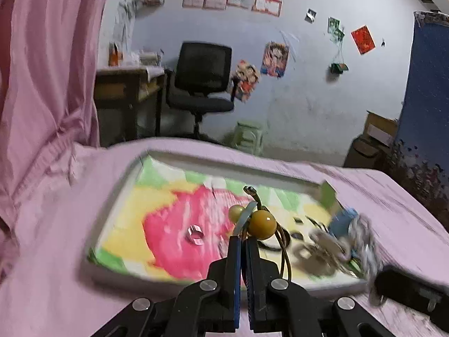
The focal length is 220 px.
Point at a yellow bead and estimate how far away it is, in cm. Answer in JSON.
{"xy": [261, 228], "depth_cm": 12.4}
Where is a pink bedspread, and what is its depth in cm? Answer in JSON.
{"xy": [61, 219], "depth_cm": 20.1}
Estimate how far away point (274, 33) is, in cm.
170.8
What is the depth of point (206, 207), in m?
0.30
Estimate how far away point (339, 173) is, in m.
0.60
